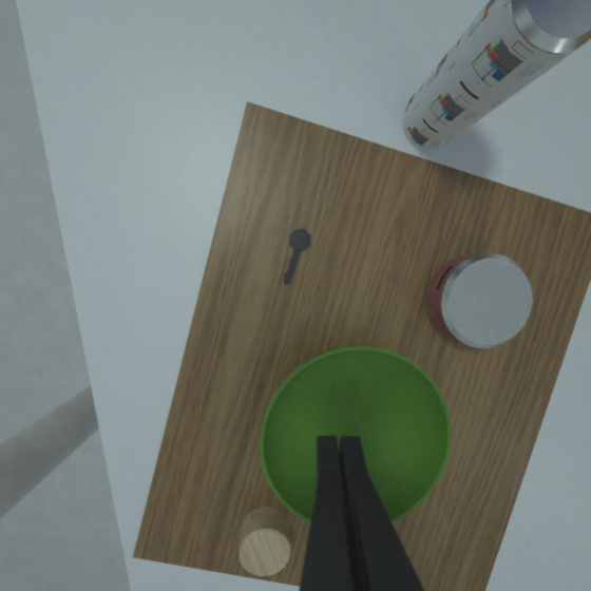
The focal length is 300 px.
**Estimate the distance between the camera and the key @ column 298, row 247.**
28.1 centimetres.

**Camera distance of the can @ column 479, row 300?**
26.5 centimetres.

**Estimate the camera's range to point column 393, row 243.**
29.0 centimetres.

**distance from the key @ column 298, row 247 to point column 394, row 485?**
24.0 centimetres.

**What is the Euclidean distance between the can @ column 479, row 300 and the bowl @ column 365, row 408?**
14.5 centimetres.

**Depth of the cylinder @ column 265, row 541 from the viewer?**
27.7 centimetres.

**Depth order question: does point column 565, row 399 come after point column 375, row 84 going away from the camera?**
Yep.

